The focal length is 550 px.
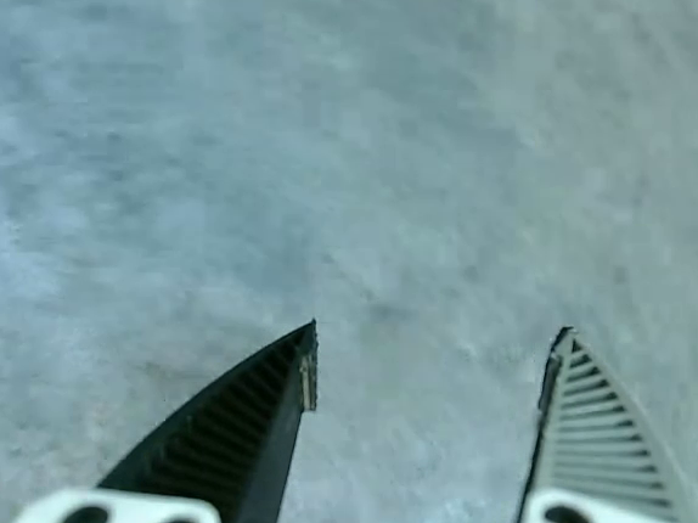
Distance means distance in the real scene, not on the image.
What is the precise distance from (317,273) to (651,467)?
0.08 metres

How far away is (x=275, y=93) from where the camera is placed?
127 mm

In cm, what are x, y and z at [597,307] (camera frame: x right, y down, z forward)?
(6.9, 1.3, 15.4)

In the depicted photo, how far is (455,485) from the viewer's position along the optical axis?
0.15 m

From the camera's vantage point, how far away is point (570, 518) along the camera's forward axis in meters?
0.07

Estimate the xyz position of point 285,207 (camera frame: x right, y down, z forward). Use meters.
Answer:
(-0.015, -0.013, 0.131)

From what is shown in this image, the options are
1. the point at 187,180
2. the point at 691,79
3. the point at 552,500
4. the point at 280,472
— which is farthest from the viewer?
the point at 691,79

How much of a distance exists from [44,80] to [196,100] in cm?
3.1

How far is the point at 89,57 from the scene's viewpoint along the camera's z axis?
0.384ft

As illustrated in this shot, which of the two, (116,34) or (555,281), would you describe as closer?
(116,34)

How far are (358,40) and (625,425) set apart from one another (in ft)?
0.32

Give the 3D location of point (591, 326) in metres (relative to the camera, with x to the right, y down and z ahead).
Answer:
(0.068, 0.018, 0.155)

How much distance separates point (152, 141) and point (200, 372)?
54 mm

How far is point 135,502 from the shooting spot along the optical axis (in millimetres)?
75

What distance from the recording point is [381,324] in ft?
0.46

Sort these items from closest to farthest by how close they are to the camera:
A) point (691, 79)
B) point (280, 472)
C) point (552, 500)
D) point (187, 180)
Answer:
point (552, 500)
point (280, 472)
point (187, 180)
point (691, 79)

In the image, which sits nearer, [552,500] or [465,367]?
[552,500]

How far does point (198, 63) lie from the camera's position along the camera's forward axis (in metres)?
0.12

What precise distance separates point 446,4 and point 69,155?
94mm

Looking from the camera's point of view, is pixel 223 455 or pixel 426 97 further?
pixel 426 97

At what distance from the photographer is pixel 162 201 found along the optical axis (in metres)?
0.12

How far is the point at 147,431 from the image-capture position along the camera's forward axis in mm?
130

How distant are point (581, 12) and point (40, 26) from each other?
12.9 cm
